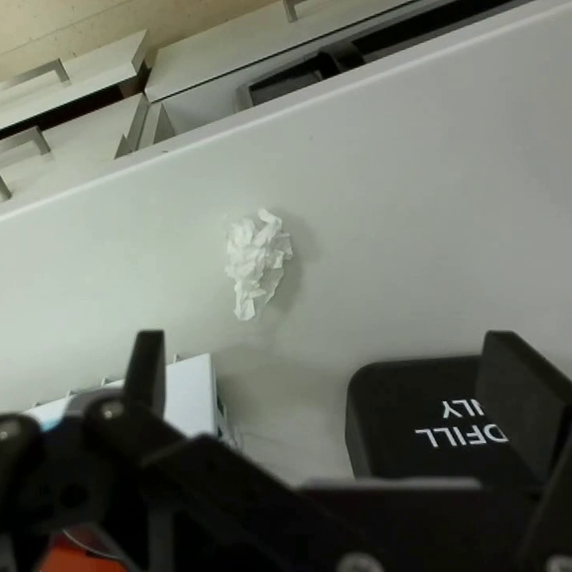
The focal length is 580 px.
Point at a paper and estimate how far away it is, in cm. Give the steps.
Pixel: (257, 241)
Edge pixels: (228, 263), (283, 266)
Span in the image = √((283 - 228)² + (266 - 263)²) = 55 px
Physical span ≈ 4.3 cm
Depth = focal length × physical span / span in the image = 580 × 4.3 / 55 = 45.3 cm
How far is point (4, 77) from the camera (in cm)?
122.8
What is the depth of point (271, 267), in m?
0.46
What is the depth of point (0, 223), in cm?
44.2
